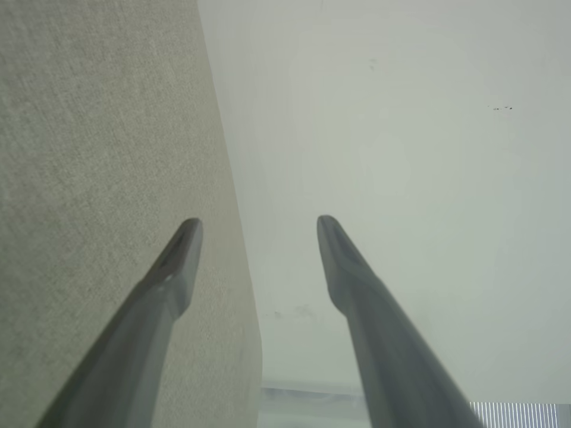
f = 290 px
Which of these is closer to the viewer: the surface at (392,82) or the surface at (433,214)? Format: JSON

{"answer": "surface at (392,82)"}

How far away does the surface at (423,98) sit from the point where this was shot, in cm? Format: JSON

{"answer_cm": 55.6}

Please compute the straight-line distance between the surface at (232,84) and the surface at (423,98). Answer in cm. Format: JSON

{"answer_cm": 37.4}

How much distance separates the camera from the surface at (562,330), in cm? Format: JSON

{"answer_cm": 80.7}

